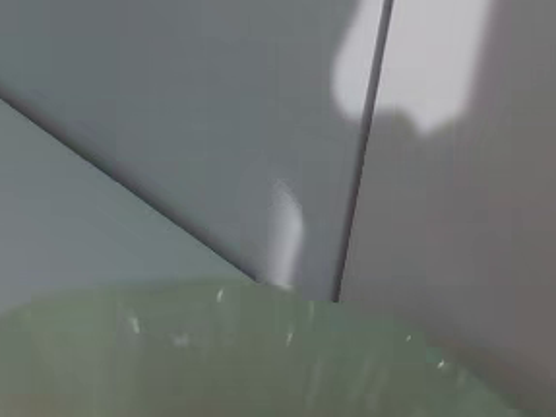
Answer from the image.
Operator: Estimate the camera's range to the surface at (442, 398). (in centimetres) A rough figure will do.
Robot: The distance between the camera and the surface at (442, 398) comes out to 43 cm.
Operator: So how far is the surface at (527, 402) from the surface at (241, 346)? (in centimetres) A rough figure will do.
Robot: The actual distance between the surface at (527, 402) and the surface at (241, 346) is close to 11 cm.
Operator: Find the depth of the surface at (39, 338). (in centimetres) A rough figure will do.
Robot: The picture puts the surface at (39, 338) at a depth of 43 cm.
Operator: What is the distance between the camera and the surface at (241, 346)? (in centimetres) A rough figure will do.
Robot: The range from the camera to the surface at (241, 346) is 45 cm.
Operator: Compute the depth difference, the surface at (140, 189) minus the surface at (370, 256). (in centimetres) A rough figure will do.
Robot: Depth-wise, the surface at (140, 189) exceeds the surface at (370, 256) by 12 cm.
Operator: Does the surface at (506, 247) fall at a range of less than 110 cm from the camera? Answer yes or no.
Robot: Yes.
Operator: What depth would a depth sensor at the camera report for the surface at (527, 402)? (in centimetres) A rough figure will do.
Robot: By my estimate, the surface at (527, 402) is 46 cm from the camera.
